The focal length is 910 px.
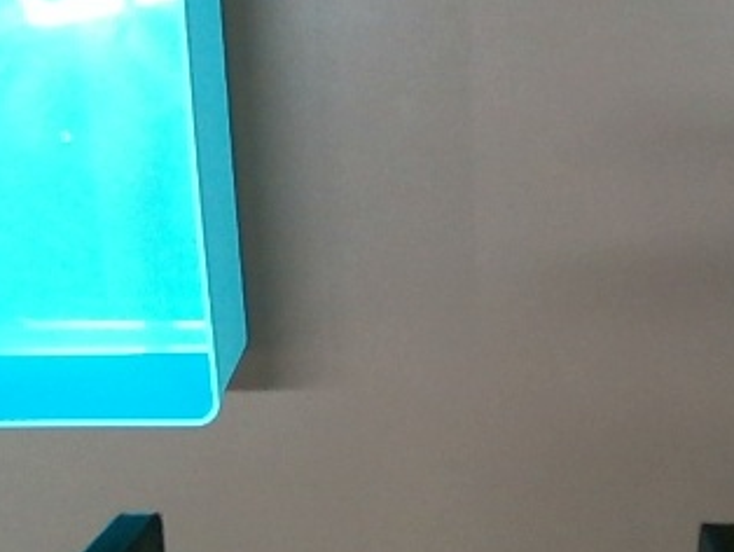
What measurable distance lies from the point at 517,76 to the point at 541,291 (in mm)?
146

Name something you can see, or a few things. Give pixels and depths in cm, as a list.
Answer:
- empty bin [40, 178]: 63.5 cm

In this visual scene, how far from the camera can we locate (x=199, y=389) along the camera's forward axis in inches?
23.33

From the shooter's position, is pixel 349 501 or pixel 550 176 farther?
pixel 349 501

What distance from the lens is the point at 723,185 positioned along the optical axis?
57.5 centimetres

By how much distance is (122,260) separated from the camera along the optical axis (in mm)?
643

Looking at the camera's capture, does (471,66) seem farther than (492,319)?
No

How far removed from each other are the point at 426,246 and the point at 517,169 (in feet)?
0.264

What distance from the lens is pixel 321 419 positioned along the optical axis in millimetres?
655

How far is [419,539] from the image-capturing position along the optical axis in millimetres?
669

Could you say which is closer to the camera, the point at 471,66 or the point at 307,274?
the point at 471,66

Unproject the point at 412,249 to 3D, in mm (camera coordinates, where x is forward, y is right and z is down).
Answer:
(614, 32, -18)

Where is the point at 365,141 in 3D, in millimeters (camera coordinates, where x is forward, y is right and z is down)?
(600, 0, -89)

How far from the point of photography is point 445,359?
63.1 cm

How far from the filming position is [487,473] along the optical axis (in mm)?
649

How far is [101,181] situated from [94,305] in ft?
0.286

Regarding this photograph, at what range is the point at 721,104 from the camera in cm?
56.2
